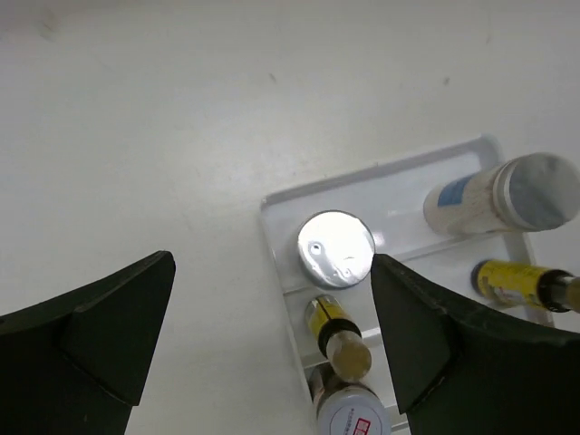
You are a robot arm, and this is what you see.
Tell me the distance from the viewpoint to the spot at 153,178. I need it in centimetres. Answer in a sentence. Measured from the camera, the spot at 153,178 is 40.2cm away.
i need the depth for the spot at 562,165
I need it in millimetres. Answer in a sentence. Relative to the camera, the spot at 562,165 sits at a depth of 257mm.
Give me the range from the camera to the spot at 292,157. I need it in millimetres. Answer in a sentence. The camera is separated from the spot at 292,157 by 409mm.
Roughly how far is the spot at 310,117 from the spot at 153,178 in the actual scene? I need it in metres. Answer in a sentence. In the real scene, the spot at 310,117 and the spot at 153,178 are separated by 0.193m, point to point.
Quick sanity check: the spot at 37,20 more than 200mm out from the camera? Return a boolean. true
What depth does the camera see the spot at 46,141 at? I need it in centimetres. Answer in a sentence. The spot at 46,141 sits 40.1cm from the camera.
